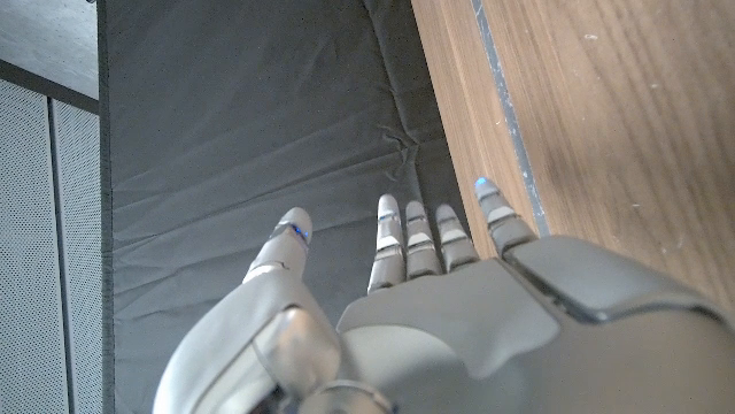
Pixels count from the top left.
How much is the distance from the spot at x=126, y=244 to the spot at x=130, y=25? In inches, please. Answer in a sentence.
The spot at x=126, y=244 and the spot at x=130, y=25 sit about 21.0 inches from each other.
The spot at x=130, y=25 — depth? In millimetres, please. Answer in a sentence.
Measured from the camera, the spot at x=130, y=25 is 667 millimetres away.
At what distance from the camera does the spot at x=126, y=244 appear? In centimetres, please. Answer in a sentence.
The estimated depth of the spot at x=126, y=244 from the camera is 56.7 centimetres.
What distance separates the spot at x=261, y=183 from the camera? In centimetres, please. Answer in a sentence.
Along the camera's viewing axis, the spot at x=261, y=183 is 52.9 centimetres out.
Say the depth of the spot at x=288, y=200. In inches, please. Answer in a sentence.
The depth of the spot at x=288, y=200 is 20.2 inches.
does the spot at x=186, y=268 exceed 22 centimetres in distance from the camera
Yep.
